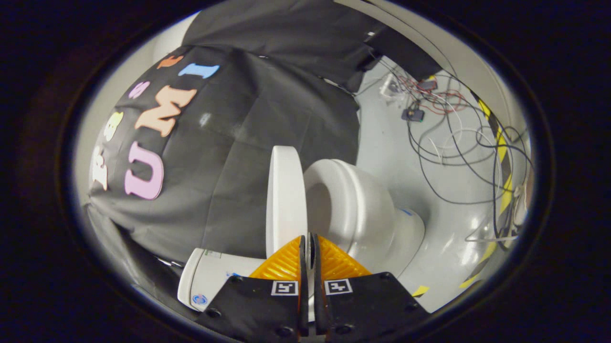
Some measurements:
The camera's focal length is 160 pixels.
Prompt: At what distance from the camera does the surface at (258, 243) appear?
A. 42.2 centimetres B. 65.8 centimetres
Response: B. 65.8 centimetres

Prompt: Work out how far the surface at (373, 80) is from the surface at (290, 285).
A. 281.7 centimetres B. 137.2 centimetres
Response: B. 137.2 centimetres

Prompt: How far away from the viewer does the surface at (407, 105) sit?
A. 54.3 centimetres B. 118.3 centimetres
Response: A. 54.3 centimetres

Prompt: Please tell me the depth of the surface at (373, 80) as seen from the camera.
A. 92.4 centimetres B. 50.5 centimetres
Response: A. 92.4 centimetres

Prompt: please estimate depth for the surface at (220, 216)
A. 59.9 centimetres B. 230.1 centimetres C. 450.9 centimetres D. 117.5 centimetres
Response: A. 59.9 centimetres

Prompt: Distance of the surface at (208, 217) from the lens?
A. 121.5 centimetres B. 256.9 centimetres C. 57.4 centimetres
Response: C. 57.4 centimetres

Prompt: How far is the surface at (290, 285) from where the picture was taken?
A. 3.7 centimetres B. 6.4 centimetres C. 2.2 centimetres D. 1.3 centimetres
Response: B. 6.4 centimetres

